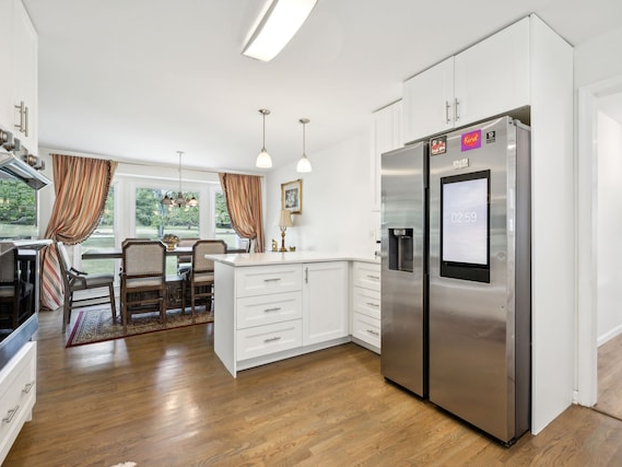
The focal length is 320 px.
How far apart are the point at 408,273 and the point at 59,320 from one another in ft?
14.5

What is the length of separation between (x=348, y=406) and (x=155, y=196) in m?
5.26

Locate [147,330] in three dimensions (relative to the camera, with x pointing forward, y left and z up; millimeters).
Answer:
(3663, 1869, -1112)

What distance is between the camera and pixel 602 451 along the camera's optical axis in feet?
5.33

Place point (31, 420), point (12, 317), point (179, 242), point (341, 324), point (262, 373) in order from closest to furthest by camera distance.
1. point (12, 317)
2. point (31, 420)
3. point (262, 373)
4. point (341, 324)
5. point (179, 242)

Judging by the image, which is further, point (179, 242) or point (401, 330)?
point (179, 242)

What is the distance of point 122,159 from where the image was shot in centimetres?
540

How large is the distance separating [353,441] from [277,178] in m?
5.09

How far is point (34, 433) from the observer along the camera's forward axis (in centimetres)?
184

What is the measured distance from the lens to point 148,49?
220 cm

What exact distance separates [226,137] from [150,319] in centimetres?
255

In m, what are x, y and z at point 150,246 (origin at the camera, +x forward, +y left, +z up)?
(3.73, 1.87, -0.15)

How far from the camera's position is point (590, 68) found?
2.00m

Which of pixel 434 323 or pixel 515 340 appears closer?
pixel 515 340

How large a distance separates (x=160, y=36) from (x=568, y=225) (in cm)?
293

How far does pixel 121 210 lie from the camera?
5.61 metres

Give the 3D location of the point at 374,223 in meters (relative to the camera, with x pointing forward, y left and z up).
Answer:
(3.68, -0.74, 0.11)

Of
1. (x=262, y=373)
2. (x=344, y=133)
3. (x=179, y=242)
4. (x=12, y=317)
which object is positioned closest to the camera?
(x=12, y=317)

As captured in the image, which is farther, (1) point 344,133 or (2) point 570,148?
(1) point 344,133

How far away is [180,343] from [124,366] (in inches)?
23.0

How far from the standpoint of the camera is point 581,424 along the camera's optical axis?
1.84 metres

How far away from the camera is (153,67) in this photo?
2439 mm

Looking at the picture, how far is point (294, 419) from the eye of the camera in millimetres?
1959
